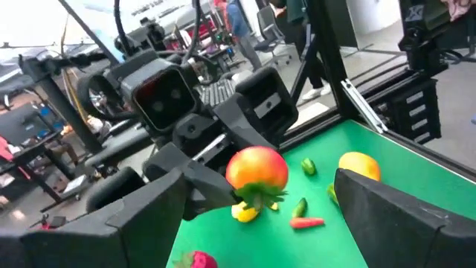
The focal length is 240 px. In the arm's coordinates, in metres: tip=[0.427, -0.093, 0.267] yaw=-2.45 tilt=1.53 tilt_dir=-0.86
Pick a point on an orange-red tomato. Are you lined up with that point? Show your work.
Orange-red tomato: pixel (256, 164)
Going straight down, the gripper lands: below the picture
Offset right in the picture ≈ -0.001 m
Offset up in the picture ≈ 0.015 m
Picture right, in the arm's axes = (cos(yaw), sin(yaw)) = (cos(-2.45), sin(-2.45)) = (-0.770, -0.638)
Picture up, in the arm's axes = (-sin(yaw), cos(yaw)) = (0.638, -0.770)
Move = offset right * picture right + offset up * picture up = -0.001 * (-0.770, -0.638) + 0.015 * (0.638, -0.770) = (0.010, -0.011) m
Goal = tip + move = (0.427, -0.093) + (0.010, -0.011) = (0.437, -0.104) m
Distance to move = sqrt(0.010^2 + (-0.011)^2) = 0.015 m
Lined up (within 0.02 m)? 0.015 < 0.02, so yes
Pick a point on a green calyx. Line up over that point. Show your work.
Green calyx: pixel (260, 194)
Going straight down, the gripper lands: below the picture
Offset right in the picture ≈ -0.006 m
Offset up in the picture ≈ 0.013 m
Picture right, in the arm's axes = (cos(yaw), sin(yaw)) = (cos(-2.45), sin(-2.45)) = (-0.770, -0.638)
Picture up, in the arm's axes = (-sin(yaw), cos(yaw)) = (0.638, -0.770)
Move = offset right * picture right + offset up * picture up = -0.006 * (-0.770, -0.638) + 0.013 * (0.638, -0.770) = (0.013, -0.006) m
Goal = tip + move = (0.427, -0.093) + (0.013, -0.006) = (0.440, -0.099) m
Distance to move = sqrt(0.013^2 + (-0.006)^2) = 0.014 m
Lined up already (within 0.02 m)? 0.014 < 0.02, so yes
